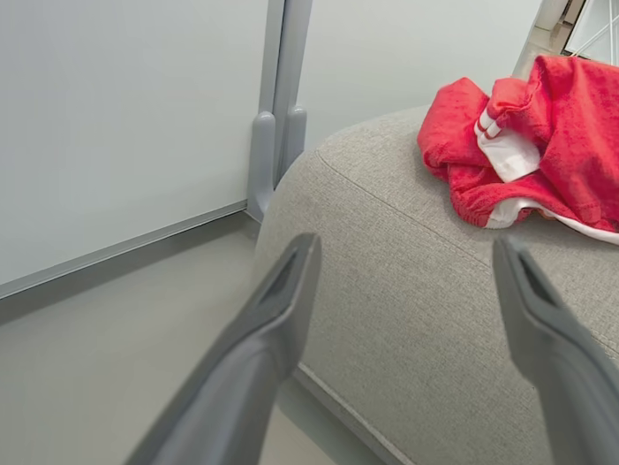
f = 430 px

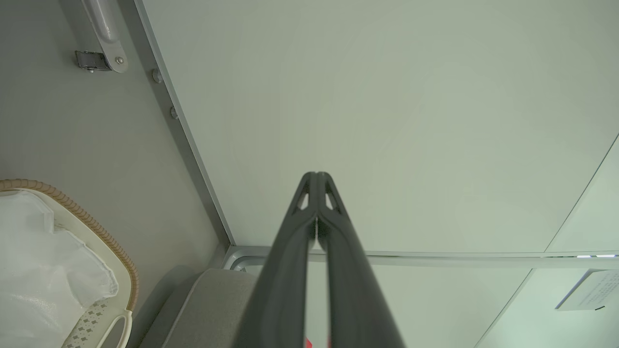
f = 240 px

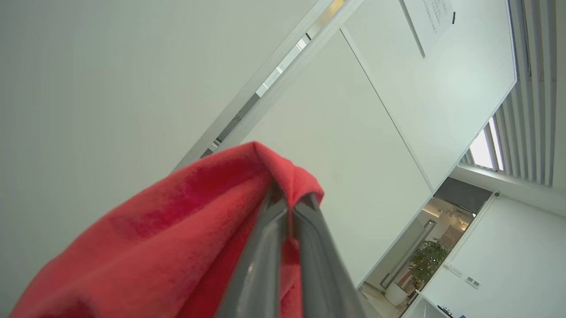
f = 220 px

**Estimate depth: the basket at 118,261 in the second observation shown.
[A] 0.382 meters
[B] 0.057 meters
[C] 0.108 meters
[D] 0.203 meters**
A

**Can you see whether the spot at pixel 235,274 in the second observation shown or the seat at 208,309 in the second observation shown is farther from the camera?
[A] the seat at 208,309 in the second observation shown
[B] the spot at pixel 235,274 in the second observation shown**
B

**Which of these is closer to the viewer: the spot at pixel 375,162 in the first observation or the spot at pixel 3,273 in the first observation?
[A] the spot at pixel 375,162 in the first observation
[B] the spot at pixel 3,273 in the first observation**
A

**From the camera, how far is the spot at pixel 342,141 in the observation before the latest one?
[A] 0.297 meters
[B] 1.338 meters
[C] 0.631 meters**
C

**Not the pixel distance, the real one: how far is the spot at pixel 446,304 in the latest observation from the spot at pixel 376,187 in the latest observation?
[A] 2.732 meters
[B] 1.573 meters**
A

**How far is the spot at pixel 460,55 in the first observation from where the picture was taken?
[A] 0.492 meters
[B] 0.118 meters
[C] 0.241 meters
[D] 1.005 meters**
D

